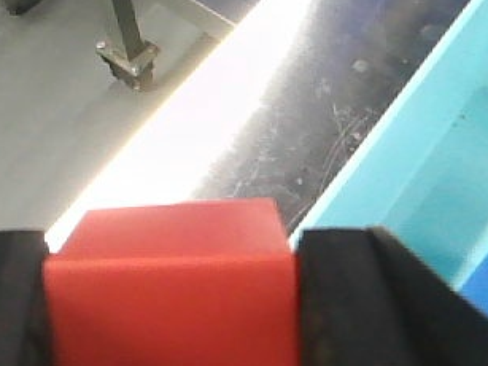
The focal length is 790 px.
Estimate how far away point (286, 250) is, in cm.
10.4
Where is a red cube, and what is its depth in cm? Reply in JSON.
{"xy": [162, 327], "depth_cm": 10.3}
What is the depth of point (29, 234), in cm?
11.0
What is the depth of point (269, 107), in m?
0.431
